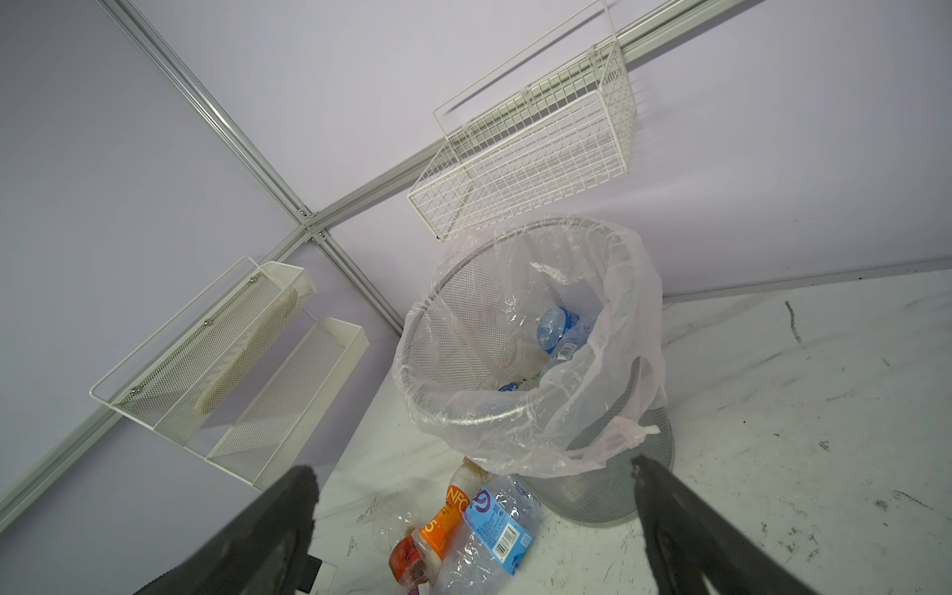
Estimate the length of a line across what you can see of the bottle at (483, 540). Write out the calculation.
Real span ~ 8.9 cm
Edges: (458, 527), (521, 559)
Apparent span = sqrt((521 - 458)**2 + (559 - 527)**2) = 71 px
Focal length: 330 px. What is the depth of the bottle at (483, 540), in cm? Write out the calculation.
Distance from the camera = focal length * real span / apparent span = 330 * 8.9 / 71 = 41.4 cm
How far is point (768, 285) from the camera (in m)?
0.518
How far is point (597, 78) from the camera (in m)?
0.415
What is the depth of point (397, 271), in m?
0.862
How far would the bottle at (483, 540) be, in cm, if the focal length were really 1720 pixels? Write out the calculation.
Distance from the camera = focal length * real span / apparent span = 1720 * 8.9 / 71 = 215.6 cm
